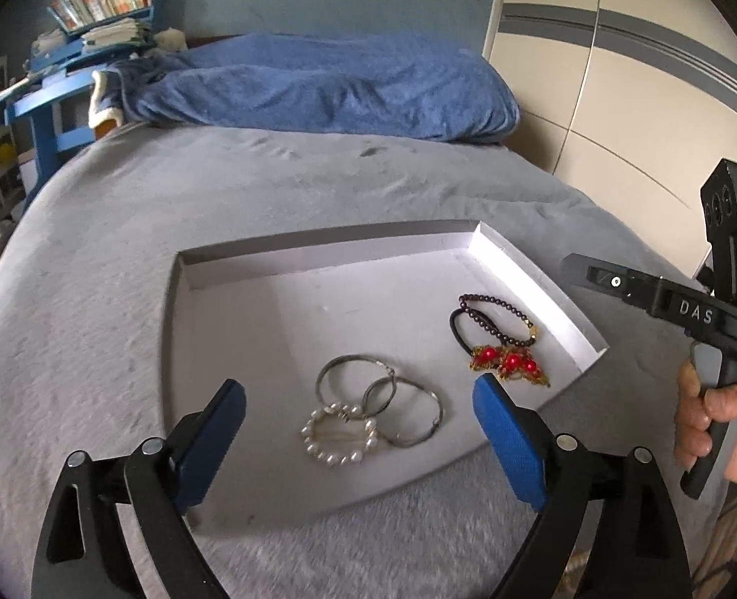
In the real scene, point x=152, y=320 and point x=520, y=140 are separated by 187.9 cm, point to point.
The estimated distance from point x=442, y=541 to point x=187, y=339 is 19.2 cm.
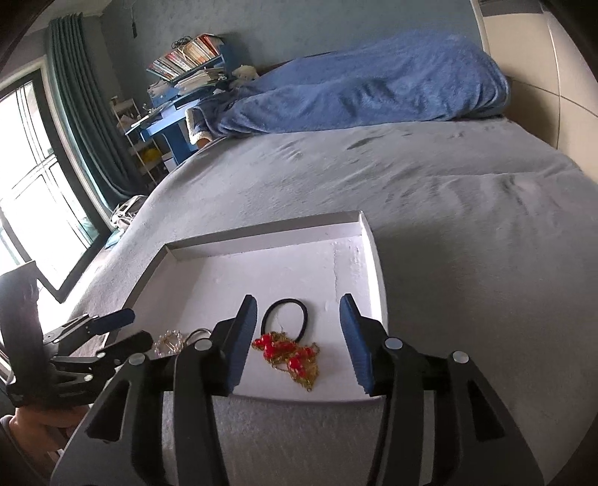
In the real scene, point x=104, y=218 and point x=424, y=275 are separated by 230.1 cm, point to point.
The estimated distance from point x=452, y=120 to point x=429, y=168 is 46.7 cm.
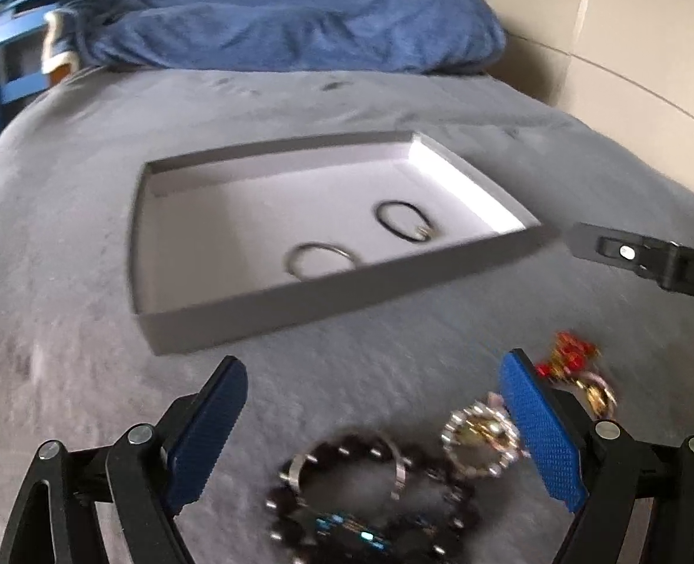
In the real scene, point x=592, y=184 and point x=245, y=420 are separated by 53.9 cm, point to point.
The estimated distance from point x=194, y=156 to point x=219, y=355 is 19.7 cm.
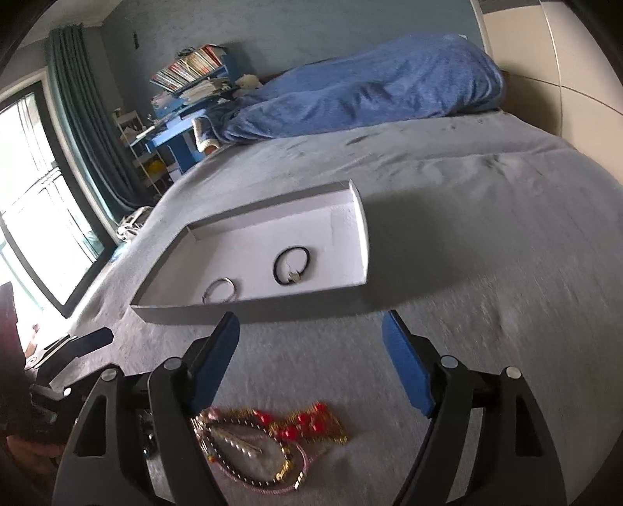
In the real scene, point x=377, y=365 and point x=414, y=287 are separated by 8.0 cm, point to point.
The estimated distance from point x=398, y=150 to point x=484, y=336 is 44.5 cm.
